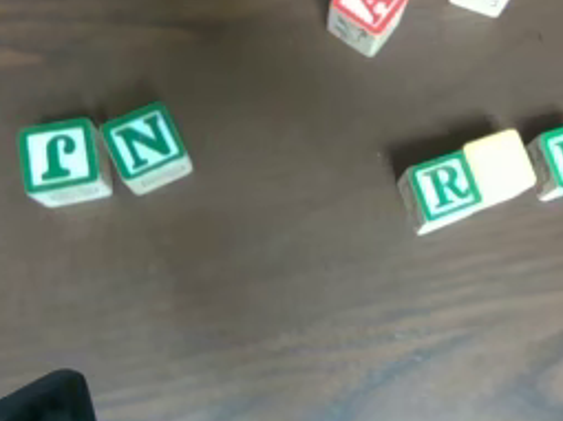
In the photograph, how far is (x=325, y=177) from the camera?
0.364 meters

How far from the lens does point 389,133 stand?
0.368m

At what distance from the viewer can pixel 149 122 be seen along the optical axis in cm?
33.6

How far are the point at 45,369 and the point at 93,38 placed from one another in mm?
158

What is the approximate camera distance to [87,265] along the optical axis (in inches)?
14.03

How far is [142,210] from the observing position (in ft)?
1.184

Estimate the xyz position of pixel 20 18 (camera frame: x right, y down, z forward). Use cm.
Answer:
(-12.4, -9.5, 37.8)

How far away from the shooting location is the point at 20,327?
0.351m

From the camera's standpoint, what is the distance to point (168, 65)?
0.374 m

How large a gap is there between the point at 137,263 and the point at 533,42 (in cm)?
23.5

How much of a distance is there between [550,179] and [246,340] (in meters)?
0.166

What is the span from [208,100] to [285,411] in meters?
0.155

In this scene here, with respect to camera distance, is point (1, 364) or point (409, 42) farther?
point (409, 42)

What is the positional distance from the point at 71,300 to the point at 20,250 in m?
0.033

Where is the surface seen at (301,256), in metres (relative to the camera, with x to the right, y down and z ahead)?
(0.011, 0.022, 0.357)

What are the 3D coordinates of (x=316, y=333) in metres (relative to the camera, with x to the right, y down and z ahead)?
(0.018, 0.058, 0.350)

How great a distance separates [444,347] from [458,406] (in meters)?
0.029

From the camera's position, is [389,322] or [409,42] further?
[409,42]

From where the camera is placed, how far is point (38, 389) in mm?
95

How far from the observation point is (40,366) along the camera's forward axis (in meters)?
0.348
